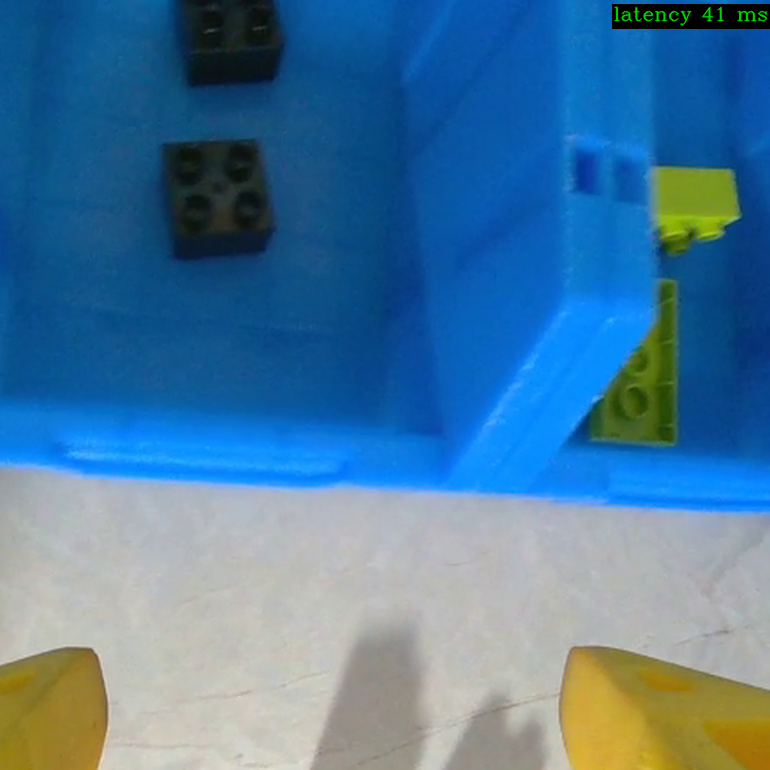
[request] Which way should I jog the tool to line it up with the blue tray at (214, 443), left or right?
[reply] left
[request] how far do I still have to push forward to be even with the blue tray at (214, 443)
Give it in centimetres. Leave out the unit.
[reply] 8.7
